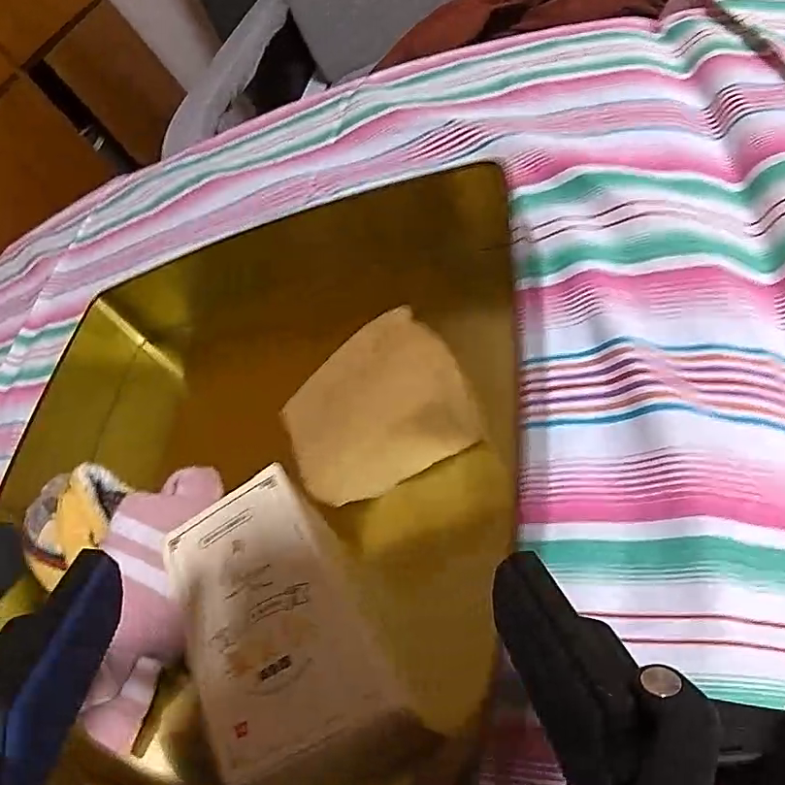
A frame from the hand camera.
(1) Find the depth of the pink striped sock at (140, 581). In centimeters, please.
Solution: ~20.8 centimeters
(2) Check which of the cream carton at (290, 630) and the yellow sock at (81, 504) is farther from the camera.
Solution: the yellow sock
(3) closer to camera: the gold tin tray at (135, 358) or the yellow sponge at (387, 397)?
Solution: the yellow sponge
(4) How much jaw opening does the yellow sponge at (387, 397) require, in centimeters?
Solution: ~7.3 centimeters
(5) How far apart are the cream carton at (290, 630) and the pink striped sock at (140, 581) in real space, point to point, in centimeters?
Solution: ~7.8 centimeters
